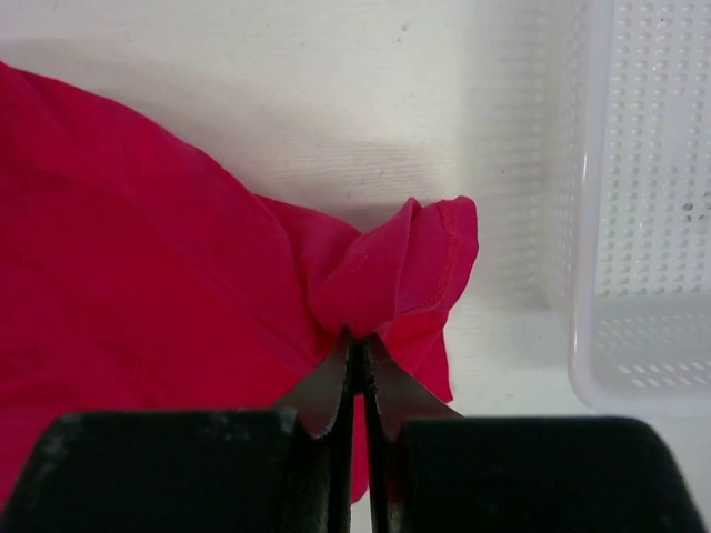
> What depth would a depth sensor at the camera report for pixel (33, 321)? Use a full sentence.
The depth at pixel (33, 321) is 0.290 m.
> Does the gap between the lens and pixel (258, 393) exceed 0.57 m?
no
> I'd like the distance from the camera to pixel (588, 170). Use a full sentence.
The distance between the camera and pixel (588, 170) comes out to 0.226 m.
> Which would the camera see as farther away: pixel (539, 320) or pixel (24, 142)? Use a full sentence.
Between pixel (539, 320) and pixel (24, 142), the object deeper in the scene is pixel (539, 320).
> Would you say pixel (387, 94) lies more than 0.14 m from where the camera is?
yes
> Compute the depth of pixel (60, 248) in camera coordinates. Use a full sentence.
The photo places pixel (60, 248) at a depth of 0.283 m.
